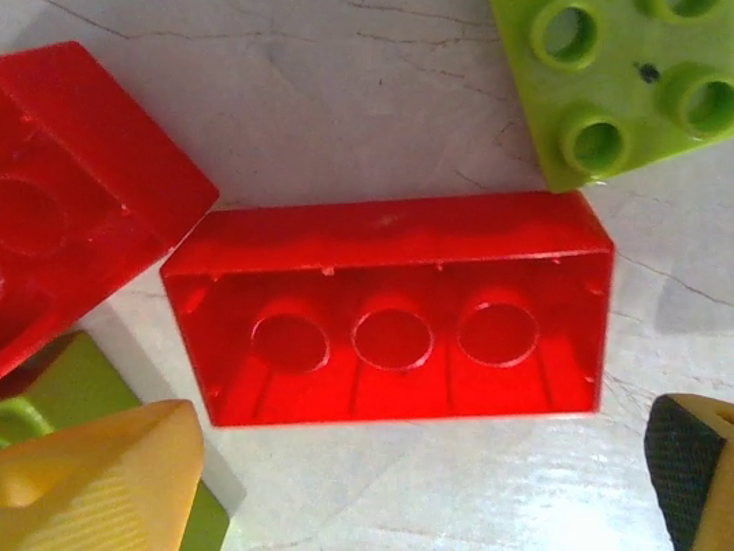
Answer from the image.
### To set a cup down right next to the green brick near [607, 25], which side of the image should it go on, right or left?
right

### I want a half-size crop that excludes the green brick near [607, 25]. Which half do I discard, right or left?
right

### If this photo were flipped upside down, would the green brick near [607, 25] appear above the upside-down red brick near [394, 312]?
no

